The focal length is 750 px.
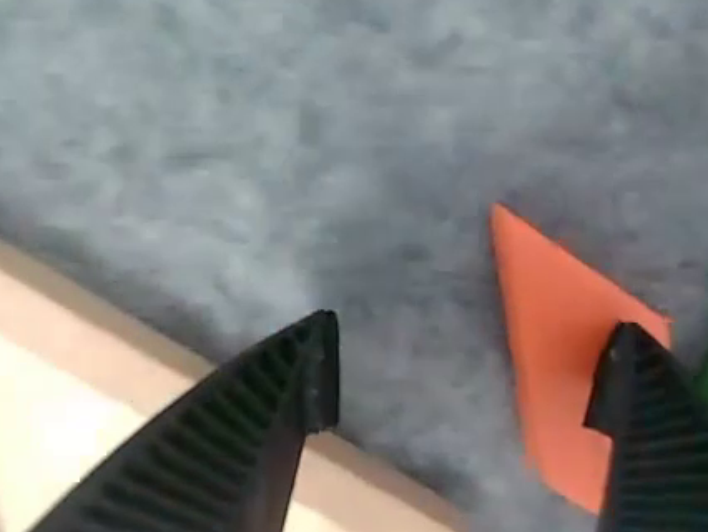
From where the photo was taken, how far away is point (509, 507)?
0.464 ft

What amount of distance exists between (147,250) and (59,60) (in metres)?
0.03

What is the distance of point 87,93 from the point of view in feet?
0.38

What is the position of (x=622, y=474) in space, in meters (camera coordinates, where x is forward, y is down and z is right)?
(0.090, 0.025, 0.032)

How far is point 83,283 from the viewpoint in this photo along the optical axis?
12.5cm

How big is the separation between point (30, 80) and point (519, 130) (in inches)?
3.02

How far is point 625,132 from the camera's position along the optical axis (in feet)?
0.40

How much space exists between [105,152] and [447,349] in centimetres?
6.5

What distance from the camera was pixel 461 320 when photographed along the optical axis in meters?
0.13

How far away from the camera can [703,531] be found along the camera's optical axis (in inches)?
3.25

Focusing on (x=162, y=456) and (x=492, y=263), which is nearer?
(x=162, y=456)

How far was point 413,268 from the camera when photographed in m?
0.13

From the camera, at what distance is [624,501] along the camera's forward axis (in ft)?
0.28

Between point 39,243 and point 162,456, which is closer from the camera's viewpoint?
point 162,456

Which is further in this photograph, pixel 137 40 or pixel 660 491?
pixel 137 40

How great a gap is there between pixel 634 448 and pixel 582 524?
0.184 ft

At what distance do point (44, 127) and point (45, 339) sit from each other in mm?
33

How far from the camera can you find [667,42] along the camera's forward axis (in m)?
0.12

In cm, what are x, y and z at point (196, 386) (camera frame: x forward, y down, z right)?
(10.4, 1.6, -2.1)

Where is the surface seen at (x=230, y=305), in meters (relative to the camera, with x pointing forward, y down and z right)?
(0.127, 0.006, -0.021)

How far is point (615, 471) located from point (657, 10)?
0.07 meters
